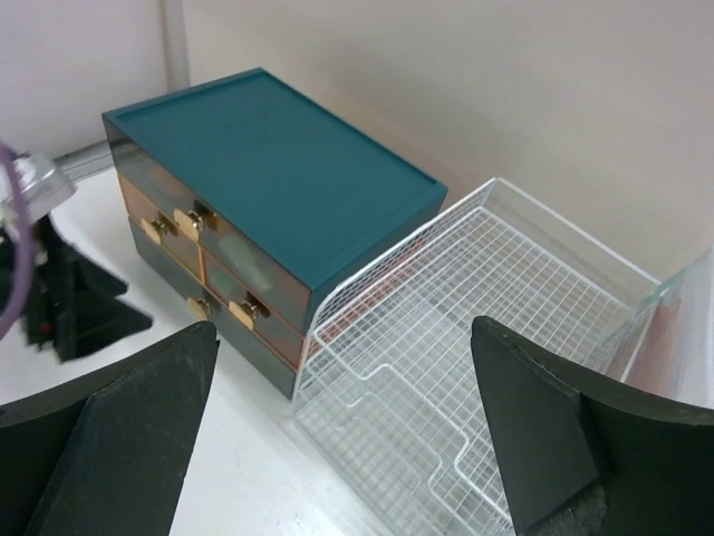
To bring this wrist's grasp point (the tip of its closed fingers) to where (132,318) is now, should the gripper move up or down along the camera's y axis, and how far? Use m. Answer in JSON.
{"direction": "down", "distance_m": 0.025}

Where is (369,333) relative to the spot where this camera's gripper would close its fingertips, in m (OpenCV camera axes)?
(0.020, 0.070, 0.484)

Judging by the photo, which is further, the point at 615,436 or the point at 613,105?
the point at 613,105

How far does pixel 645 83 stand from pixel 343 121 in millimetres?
327

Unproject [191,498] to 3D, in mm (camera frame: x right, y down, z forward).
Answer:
(-178, 241, 463)

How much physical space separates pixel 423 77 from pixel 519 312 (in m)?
0.34

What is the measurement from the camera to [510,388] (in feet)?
0.36

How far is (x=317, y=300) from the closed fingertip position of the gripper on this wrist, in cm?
25.0

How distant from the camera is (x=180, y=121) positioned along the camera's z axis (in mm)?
497

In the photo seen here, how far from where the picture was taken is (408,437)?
0.55 m

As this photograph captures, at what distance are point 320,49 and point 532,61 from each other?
1.021 ft

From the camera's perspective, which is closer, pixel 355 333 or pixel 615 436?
pixel 615 436

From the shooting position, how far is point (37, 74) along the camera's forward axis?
0.72 metres

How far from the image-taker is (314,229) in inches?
16.88

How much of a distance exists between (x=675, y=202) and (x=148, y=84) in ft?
3.07

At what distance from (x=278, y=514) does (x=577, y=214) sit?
1.565 feet

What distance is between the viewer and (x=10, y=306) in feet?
1.07

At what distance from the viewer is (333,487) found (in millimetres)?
497

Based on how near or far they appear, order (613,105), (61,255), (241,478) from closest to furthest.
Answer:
(61,255), (613,105), (241,478)

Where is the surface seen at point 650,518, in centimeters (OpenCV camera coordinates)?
(4.2, 3.5, 6.2)

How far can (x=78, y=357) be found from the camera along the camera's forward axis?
1.221ft

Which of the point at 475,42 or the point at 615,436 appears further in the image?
the point at 475,42

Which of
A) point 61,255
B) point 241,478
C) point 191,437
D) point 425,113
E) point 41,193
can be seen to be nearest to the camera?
point 191,437

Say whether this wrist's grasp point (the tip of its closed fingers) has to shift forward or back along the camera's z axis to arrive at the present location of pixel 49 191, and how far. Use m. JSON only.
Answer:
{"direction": "forward", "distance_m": 0.168}

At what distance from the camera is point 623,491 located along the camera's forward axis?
0.213ft

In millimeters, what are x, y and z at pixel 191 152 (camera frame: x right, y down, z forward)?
(-178, -126, 466)

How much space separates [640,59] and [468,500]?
1.631 ft
